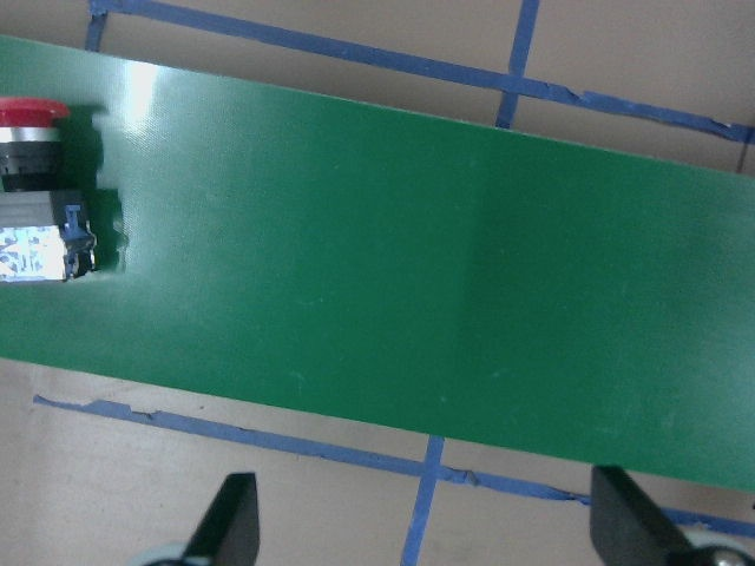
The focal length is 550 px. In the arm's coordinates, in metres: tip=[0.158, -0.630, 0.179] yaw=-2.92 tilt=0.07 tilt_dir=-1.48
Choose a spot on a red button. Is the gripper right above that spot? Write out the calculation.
Red button: pixel (19, 112)
Going straight down, the gripper lands at: (403, 392)
Offset right in the picture ≈ -0.163 m
Offset up in the picture ≈ 0.132 m
Picture right, in the arm's axes = (cos(yaw), sin(yaw)) = (cos(-2.92), sin(-2.92)) = (-0.976, -0.220)
Picture up, in the arm's axes = (-sin(yaw), cos(yaw)) = (0.220, -0.976)
Move = offset right × picture right + offset up × picture up = -0.163 × (-0.976, -0.220) + 0.132 × (0.220, -0.976) = (0.188, -0.093) m
Goal = tip + move = (0.158, -0.630) + (0.188, -0.093) = (0.346, -0.723) m
Length of the move = √(0.188² + (-0.093)²) = 0.210 m
Lined up (within 0.02 m)? 0.210 ≥ 0.02, so no
